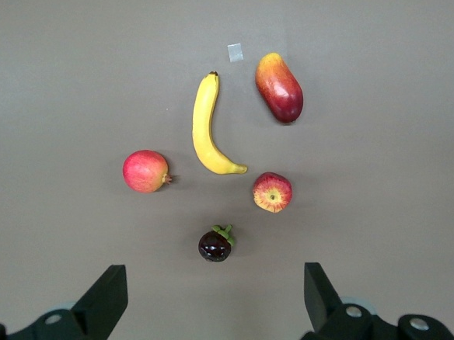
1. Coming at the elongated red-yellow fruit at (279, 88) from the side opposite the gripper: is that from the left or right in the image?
Right
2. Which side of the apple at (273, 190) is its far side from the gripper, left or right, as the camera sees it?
Right
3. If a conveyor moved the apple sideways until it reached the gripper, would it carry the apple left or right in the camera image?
Left
